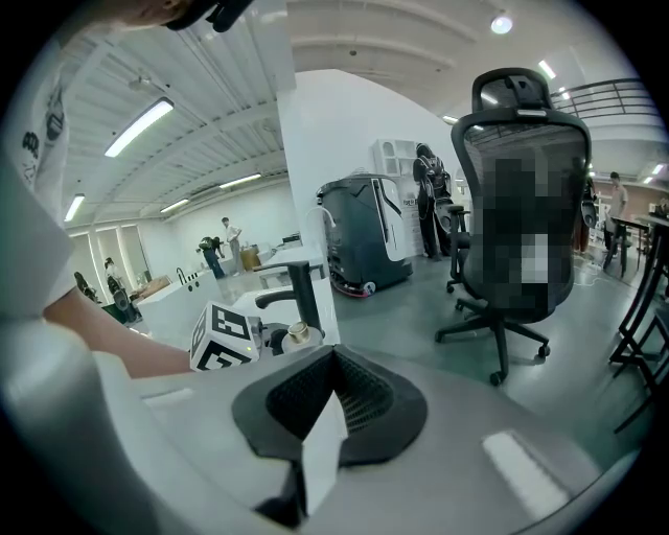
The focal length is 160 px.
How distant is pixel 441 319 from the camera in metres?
0.941

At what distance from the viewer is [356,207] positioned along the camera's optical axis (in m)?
1.206

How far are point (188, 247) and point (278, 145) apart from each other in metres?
4.625

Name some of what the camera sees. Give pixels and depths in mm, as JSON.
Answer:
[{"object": "bottle", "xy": [301, 334], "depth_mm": 228}]

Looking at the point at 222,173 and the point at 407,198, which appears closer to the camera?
the point at 407,198

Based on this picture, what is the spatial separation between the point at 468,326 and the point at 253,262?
5.120m

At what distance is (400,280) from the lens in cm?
159.8

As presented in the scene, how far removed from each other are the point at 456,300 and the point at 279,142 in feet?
13.004

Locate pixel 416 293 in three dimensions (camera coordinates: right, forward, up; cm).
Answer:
(73.2, 131.5, -22.5)

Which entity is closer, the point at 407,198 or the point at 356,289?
the point at 356,289

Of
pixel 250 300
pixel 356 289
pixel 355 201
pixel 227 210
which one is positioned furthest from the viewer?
pixel 227 210

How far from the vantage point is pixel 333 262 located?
5.118 feet

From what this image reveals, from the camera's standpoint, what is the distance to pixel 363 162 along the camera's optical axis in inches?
85.75

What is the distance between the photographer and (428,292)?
1.286 m

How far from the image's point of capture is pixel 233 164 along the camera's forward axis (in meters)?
3.010

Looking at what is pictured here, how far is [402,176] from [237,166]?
3643mm

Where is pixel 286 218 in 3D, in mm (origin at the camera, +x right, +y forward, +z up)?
(-1503, 4716, 1544)

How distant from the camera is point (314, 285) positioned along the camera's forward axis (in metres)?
0.621
